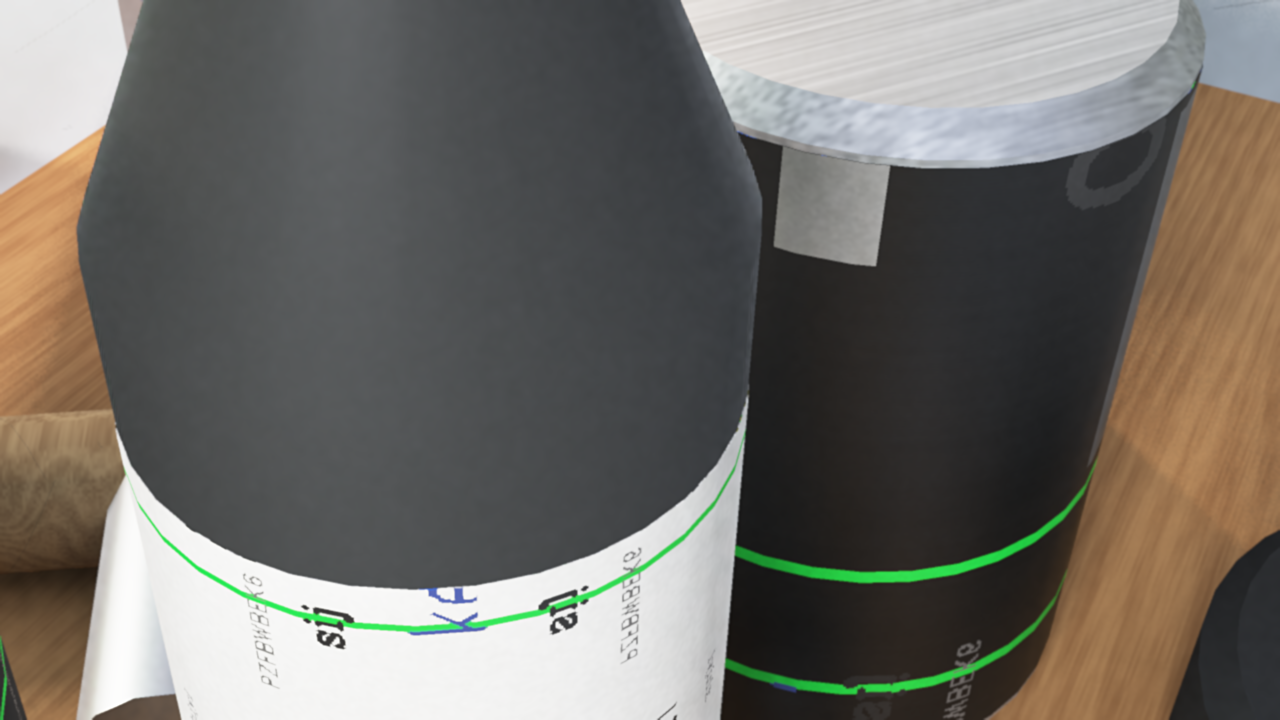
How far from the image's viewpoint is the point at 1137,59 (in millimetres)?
188

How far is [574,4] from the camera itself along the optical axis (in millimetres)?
116

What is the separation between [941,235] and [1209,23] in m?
0.28

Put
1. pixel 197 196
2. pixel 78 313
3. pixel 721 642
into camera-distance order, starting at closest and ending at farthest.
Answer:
pixel 197 196
pixel 721 642
pixel 78 313

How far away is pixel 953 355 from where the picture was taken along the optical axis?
0.641 ft

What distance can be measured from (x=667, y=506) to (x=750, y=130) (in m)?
0.06

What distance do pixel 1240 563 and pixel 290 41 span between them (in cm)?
17.2

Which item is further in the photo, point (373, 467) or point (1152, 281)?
point (1152, 281)

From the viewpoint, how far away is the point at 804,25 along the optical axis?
0.19 m

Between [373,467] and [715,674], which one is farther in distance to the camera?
[715,674]

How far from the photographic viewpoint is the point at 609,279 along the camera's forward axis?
0.396ft

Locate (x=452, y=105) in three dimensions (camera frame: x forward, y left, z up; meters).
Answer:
(0.113, 0.013, 0.017)

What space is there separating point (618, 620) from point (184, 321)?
0.144 feet

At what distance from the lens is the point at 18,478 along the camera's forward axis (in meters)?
0.26

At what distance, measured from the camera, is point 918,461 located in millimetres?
206

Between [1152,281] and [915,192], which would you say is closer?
[915,192]

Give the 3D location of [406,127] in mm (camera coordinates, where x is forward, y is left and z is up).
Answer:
(113, 16, 16)

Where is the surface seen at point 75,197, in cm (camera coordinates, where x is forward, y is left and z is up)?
(35.6, 11.9, 3.4)

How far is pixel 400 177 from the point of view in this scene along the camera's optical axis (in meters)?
0.11

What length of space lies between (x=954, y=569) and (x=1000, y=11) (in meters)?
0.07

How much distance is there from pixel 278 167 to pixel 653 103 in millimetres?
27

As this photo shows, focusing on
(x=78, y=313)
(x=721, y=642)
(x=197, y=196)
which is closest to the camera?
(x=197, y=196)

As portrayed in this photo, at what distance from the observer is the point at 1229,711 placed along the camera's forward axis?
215 mm
